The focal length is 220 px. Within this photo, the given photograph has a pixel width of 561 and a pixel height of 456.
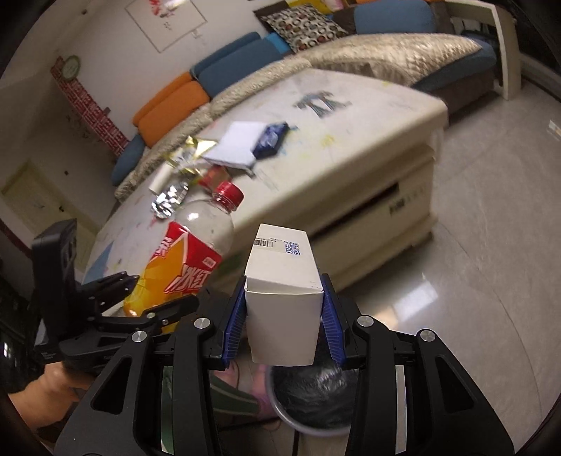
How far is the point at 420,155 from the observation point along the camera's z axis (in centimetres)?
35.6

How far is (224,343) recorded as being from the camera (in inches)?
2.62

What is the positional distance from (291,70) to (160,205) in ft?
4.118

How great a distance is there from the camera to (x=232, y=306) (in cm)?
8.8

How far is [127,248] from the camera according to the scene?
1.622 ft

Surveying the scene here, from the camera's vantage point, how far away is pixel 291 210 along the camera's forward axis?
0.312 metres

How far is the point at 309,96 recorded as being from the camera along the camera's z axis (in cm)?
49.2

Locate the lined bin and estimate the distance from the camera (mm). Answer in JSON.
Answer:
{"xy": [312, 396], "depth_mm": 356}

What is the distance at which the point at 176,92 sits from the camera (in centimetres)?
155.0

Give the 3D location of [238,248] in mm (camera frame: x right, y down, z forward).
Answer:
(-72, 32, 336)

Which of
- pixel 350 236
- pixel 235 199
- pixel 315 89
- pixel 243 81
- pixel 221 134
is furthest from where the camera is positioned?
pixel 243 81

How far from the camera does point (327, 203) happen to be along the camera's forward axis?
37.2 cm

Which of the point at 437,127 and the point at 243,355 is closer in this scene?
the point at 437,127

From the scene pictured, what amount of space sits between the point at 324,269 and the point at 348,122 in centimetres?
33.7

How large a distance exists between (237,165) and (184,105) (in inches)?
70.02

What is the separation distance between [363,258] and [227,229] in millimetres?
438

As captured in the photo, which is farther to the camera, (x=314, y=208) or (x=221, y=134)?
(x=221, y=134)

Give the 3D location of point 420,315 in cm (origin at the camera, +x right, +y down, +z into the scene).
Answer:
(38.3, 24.2, 47.5)
